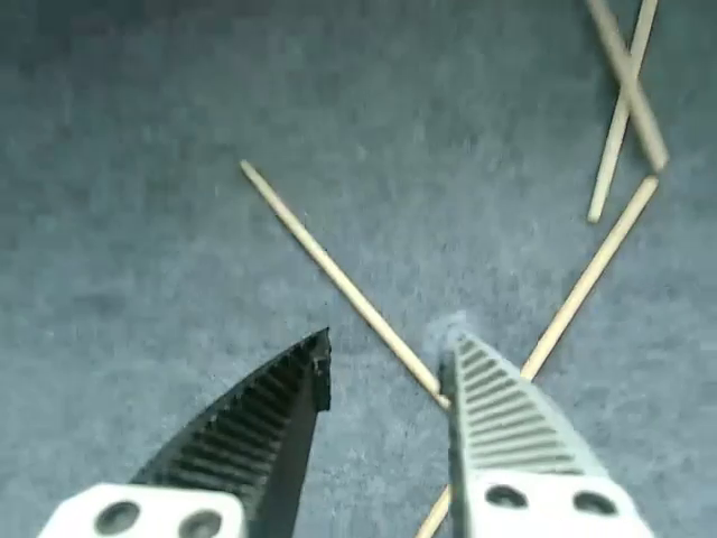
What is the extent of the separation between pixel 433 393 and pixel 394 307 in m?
0.04

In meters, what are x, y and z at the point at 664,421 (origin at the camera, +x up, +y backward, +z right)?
(-0.059, -0.195, 0.118)

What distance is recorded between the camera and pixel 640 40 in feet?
0.70

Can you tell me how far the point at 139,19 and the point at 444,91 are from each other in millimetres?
171

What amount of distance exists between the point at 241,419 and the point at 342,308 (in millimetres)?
129

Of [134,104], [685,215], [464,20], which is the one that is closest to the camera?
[685,215]

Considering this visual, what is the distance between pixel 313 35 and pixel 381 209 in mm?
96

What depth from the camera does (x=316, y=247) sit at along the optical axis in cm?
23.0

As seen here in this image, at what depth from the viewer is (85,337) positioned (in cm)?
25.3

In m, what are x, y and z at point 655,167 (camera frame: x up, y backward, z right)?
(0.040, -0.201, 0.118)

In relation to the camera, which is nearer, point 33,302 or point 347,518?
point 347,518

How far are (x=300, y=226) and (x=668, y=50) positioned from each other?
0.572 ft

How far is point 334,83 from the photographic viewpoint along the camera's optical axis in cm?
24.3

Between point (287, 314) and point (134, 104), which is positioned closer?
point (287, 314)

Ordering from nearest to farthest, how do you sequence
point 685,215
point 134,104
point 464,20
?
point 685,215 → point 464,20 → point 134,104

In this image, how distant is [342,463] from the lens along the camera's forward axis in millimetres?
220

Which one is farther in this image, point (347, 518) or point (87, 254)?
point (87, 254)

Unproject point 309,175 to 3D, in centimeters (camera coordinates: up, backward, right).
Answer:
(4.4, -23.9, -2.3)

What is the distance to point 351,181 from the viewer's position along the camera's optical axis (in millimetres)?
234

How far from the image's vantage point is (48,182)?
27.0cm

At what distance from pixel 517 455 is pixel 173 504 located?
5.5cm

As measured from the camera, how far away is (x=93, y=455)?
24.6 centimetres

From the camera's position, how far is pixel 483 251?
0.709ft
